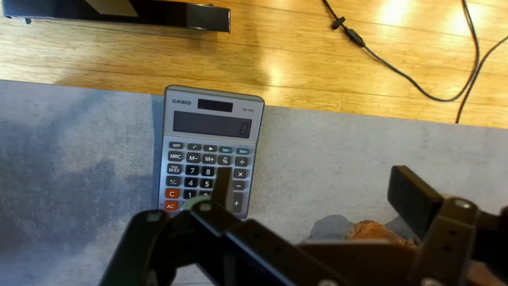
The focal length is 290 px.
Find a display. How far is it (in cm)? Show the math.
Location: (211, 124)
Endpoints: (173, 120), (250, 128)
Size in pixels = sqrt((250 - 173)**2 + (128 - 120)**2) = 77 px
Actual size ~ 8.2 cm
Depth = focal length * actual size / size in pixels = 290 * 8.2 / 77 = 30.9 cm
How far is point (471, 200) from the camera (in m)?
0.423
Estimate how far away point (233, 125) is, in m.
0.315
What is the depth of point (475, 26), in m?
0.379
